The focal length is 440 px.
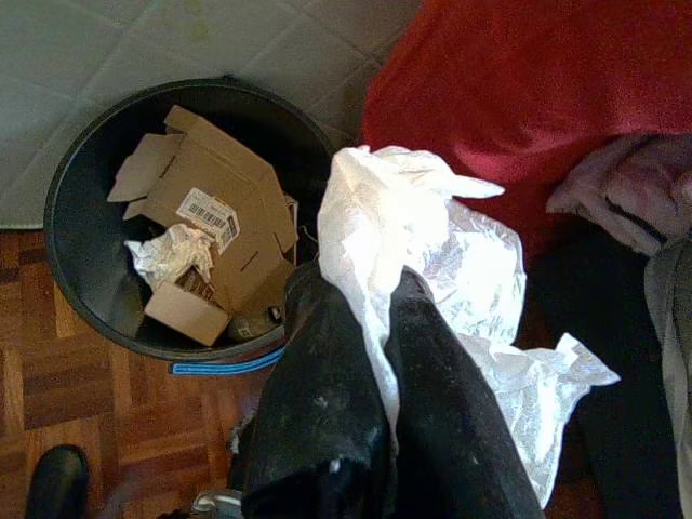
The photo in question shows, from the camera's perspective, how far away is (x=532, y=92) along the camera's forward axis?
0.835ft

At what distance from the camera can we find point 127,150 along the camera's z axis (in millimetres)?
504

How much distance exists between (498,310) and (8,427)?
77.5 cm

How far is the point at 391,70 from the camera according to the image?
1.187 ft

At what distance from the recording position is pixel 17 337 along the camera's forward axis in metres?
0.662

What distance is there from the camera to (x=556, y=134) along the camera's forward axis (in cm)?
28.0

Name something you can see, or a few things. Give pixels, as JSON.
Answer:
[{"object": "crumpled clear plastic bag", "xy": [433, 260]}]

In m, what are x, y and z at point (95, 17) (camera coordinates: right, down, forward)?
(-0.216, -0.205, 0.374)

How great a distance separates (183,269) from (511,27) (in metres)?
0.479

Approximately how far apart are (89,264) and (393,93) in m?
0.354

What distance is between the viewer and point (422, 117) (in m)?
0.356

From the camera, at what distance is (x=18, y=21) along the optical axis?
360 millimetres

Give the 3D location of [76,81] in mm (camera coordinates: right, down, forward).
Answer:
(-271, -175, 436)

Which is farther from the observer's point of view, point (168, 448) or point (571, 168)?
point (168, 448)

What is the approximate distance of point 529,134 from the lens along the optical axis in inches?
11.59

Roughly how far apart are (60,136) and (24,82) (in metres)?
0.095

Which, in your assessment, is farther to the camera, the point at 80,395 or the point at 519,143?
the point at 80,395
